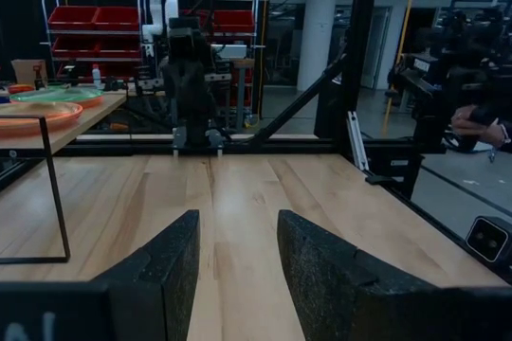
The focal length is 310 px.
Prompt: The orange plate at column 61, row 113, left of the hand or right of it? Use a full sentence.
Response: Relative to my fingers, the orange plate at column 61, row 113 is on my left.

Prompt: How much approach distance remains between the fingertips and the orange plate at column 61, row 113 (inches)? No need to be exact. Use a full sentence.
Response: The approach-axis offset between the TCP and the orange plate at column 61, row 113 is 13 in.

